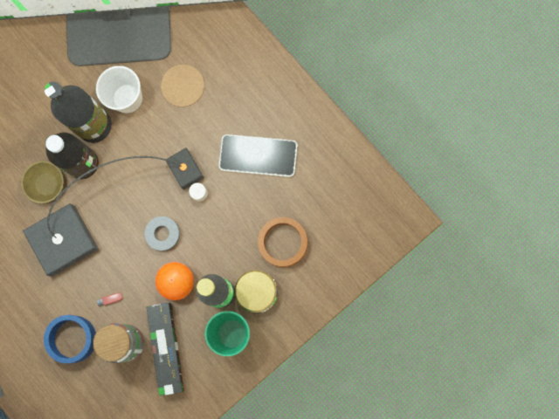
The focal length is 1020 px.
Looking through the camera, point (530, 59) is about 2.94 metres away.
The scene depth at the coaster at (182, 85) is 2.12 metres.
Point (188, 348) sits 2.05 metres from the camera.
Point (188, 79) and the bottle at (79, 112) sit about 0.29 metres from each other.
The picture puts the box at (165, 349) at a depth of 2.02 metres.
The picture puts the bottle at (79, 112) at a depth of 1.92 metres.
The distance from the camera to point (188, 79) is 2.12 metres.
